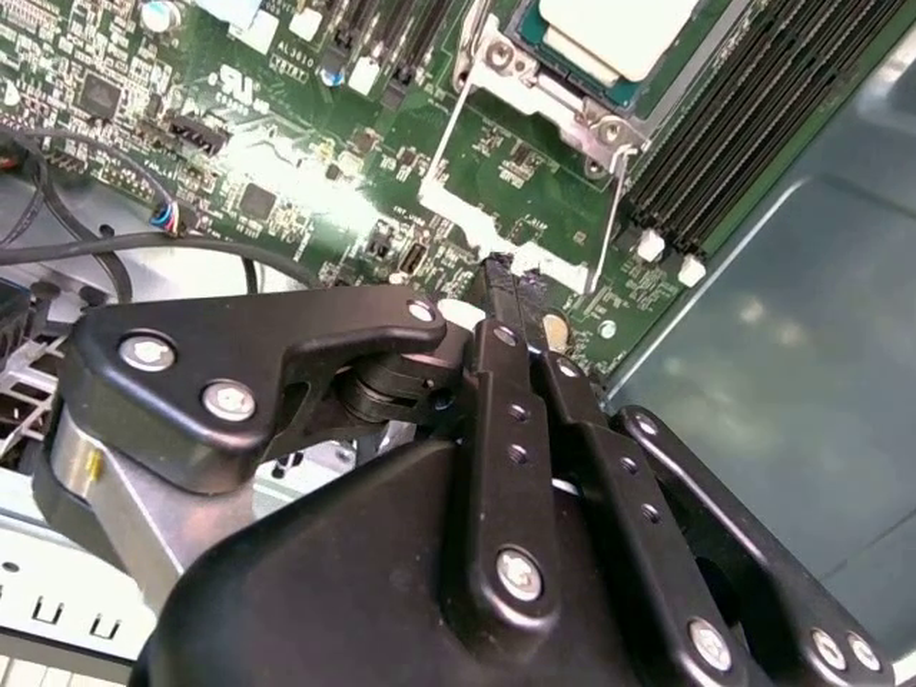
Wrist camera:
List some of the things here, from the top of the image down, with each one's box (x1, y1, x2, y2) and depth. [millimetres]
green circuit board: [0, 0, 681, 376]; 204 mm
black memory slot: [630, 0, 799, 206]; 202 mm
black memory slot: [395, 0, 452, 80]; 183 mm
black memory slot: [660, 27, 834, 240]; 194 mm
black cable: [0, 125, 49, 246]; 194 mm
black cable: [44, 177, 133, 303]; 203 mm
black cable: [242, 258, 259, 295]; 225 mm

